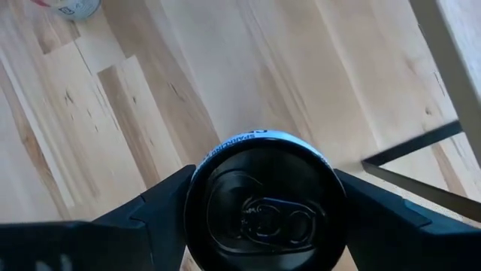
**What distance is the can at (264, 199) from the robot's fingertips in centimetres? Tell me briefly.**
Roughly 3.0 cm.

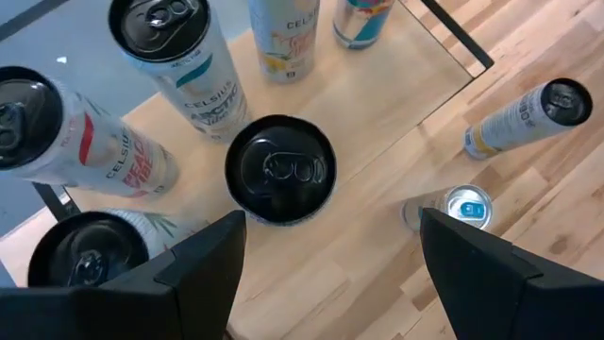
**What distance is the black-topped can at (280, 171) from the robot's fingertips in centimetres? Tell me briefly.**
Roughly 4.6 cm.

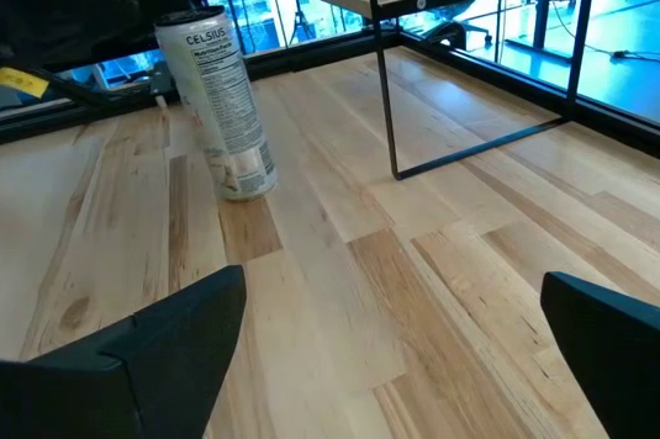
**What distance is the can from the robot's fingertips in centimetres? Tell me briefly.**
Roughly 26.7 cm.

